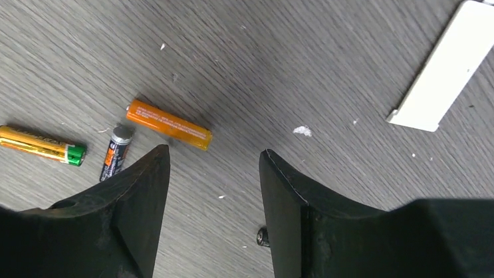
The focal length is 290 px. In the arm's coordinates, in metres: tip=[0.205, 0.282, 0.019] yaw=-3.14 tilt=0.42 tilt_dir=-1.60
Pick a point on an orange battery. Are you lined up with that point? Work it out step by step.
Orange battery: at (169, 124)
Going straight down, the gripper lands at: (213, 144)
Offset right in the image ≈ -0.021 m
Offset up in the image ≈ 0.017 m
Image right, in the arm's axes = (cos(yaw), sin(yaw)) = (cos(-3.14), sin(-3.14)) = (-1.000, -0.002)
Image up, in the arm's axes = (-sin(yaw), cos(yaw)) = (0.002, -1.000)
Move = offset right × image right + offset up × image up = -0.021 × (-1.000, -0.002) + 0.017 × (0.002, -1.000) = (0.021, -0.017) m
New position = tip + move = (0.205, 0.282) + (0.021, -0.017) = (0.226, 0.265) m
Distance to move = √(0.021² + (-0.017)²) = 0.027 m
Lined up (within 0.02 m)? 0.027 ≥ 0.02, so no
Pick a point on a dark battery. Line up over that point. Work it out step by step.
Dark battery: at (116, 151)
Going straight down, the gripper lands at: (213, 144)
Offset right in the image ≈ -0.050 m
Offset up in the image ≈ 0.001 m
Image right, in the arm's axes = (cos(yaw), sin(yaw)) = (cos(-3.14), sin(-3.14)) = (-1.000, -0.002)
Image up, in the arm's axes = (-sin(yaw), cos(yaw)) = (0.002, -1.000)
Move = offset right × image right + offset up × image up = -0.050 × (-1.000, -0.002) + 0.001 × (0.002, -1.000) = (0.050, -0.001) m
New position = tip + move = (0.205, 0.282) + (0.050, -0.001) = (0.255, 0.281) m
Distance to move = √(0.050² + (-0.001)²) = 0.050 m
Lined up before moving (within 0.02 m)? 0.050 ≥ 0.02, so no
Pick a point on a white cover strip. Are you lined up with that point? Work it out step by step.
White cover strip: at (447, 68)
Going straight down, the gripper lands at: (213, 144)
Offset right in the image ≈ 0.110 m
Offset up in the image ≈ 0.044 m
Image right, in the arm's axes = (cos(yaw), sin(yaw)) = (cos(-3.14), sin(-3.14)) = (-1.000, -0.002)
Image up, in the arm's axes = (-sin(yaw), cos(yaw)) = (0.002, -1.000)
Move = offset right × image right + offset up × image up = 0.110 × (-1.000, -0.002) + 0.044 × (0.002, -1.000) = (-0.110, -0.044) m
New position = tip + move = (0.205, 0.282) + (-0.110, -0.044) = (0.095, 0.238) m
Distance to move = √((-0.110)² + (-0.044)²) = 0.118 m
Lined up (within 0.02 m)? 0.118 ≥ 0.02, so no
